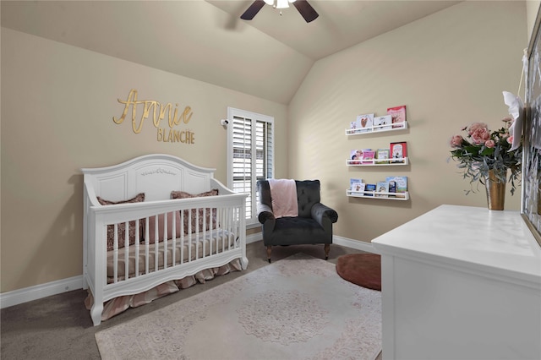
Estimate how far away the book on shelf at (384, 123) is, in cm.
292.9
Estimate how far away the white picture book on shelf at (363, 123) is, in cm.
309.0
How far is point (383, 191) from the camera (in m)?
2.973
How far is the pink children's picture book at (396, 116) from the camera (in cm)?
282.8
